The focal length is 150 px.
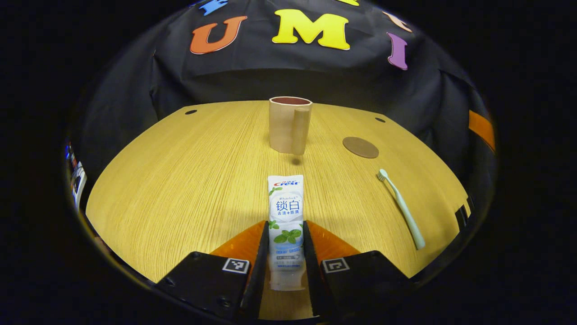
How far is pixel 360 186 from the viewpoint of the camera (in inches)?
8.05

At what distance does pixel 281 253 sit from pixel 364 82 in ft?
2.428

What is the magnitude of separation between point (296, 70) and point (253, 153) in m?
0.475

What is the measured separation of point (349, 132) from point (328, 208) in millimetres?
267

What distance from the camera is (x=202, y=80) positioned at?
0.453 metres

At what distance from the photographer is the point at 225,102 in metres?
0.547

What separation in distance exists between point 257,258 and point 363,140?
0.358 metres

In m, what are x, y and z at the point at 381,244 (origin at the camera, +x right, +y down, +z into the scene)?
(0.119, 0.111, 0.127)

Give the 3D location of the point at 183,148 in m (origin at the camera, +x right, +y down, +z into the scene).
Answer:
(-0.223, -0.044, 0.252)

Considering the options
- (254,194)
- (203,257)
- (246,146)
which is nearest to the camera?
(203,257)

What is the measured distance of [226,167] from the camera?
0.719 feet

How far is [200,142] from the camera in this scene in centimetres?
27.4

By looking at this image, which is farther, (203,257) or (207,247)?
(207,247)

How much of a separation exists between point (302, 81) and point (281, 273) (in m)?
0.654

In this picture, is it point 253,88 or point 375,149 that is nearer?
point 375,149

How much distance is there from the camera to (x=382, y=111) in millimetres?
583

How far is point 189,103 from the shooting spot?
531mm

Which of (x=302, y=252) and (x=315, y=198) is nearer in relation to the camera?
(x=302, y=252)

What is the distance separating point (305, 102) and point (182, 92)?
65.3 cm

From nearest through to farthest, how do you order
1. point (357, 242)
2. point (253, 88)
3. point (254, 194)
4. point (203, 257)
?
point (203, 257)
point (357, 242)
point (254, 194)
point (253, 88)

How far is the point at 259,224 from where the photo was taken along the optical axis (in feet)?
0.437

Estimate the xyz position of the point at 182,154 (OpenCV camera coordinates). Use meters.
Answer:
(-0.211, -0.028, 0.236)

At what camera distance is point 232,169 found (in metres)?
0.217
